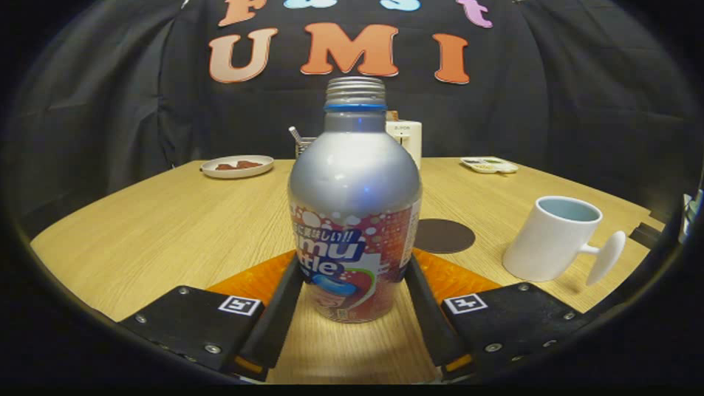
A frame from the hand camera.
**How wide is the bottle located at (x=355, y=187), so I know how far to open the claw?**
0.06 meters

**Find the distance between the bottle located at (x=355, y=187) and the dark brown round coaster located at (x=444, y=237).**
0.19 meters

**Report the depth value at the dark brown round coaster located at (x=444, y=237).**
0.24 meters

**what depth is the plate located at (x=227, y=174) at**
0.49 meters

